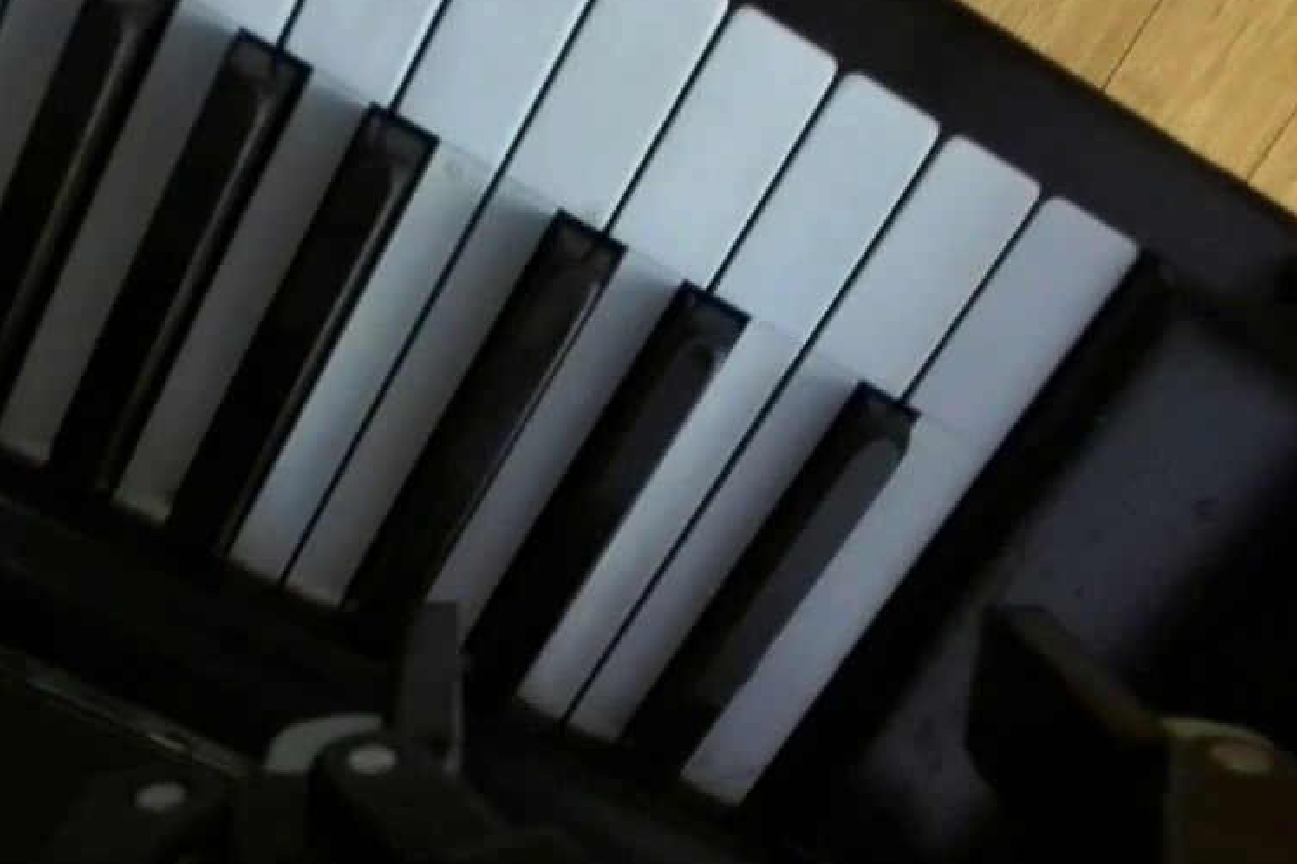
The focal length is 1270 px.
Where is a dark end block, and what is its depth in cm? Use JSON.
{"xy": [1096, 549], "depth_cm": 26.4}
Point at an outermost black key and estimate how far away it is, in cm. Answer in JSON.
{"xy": [810, 538], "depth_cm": 26.6}
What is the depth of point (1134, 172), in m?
0.261
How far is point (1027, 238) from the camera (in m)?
0.250
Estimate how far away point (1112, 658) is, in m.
0.274
